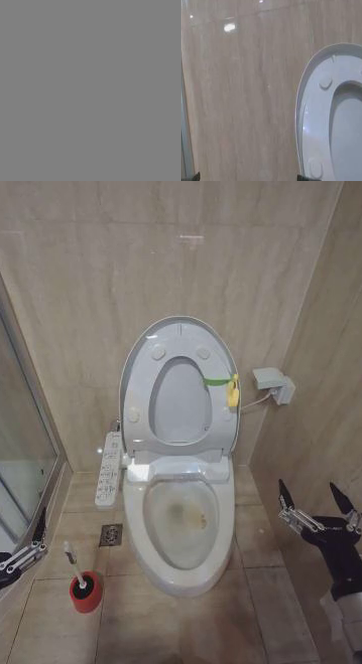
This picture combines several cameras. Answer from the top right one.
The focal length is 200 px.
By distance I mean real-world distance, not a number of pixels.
- range the spot at pixel x=198, y=57 to the spot at pixel x=328, y=169: 0.650 m
- estimated depth of the spot at pixel x=252, y=26: 0.950 m
- measured depth of the spot at pixel x=308, y=122: 0.623 m
- camera depth of the spot at pixel x=198, y=57: 0.904 m
- nearer of the spot at pixel x=303, y=92 and the spot at pixel x=328, y=169: the spot at pixel x=328, y=169
